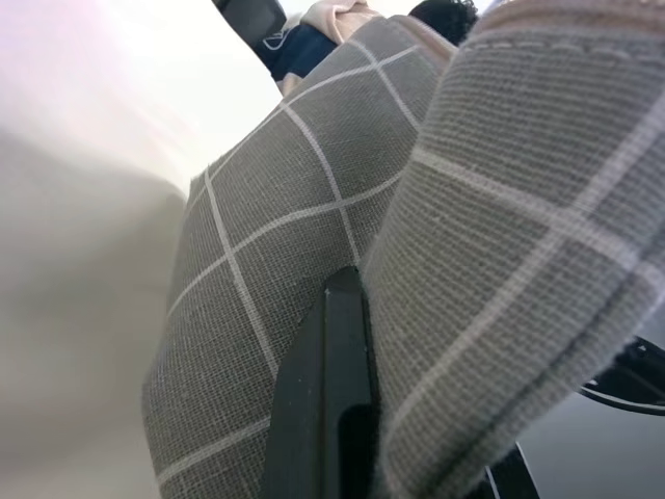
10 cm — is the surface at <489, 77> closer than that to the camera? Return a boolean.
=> True
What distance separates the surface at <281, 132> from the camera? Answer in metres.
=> 0.121 m.
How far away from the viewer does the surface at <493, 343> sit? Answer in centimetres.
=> 5.5 cm.
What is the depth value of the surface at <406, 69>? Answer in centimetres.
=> 12.7 cm.
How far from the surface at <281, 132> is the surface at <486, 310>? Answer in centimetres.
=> 8.7 cm.
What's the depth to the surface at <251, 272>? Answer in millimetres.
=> 98 mm.
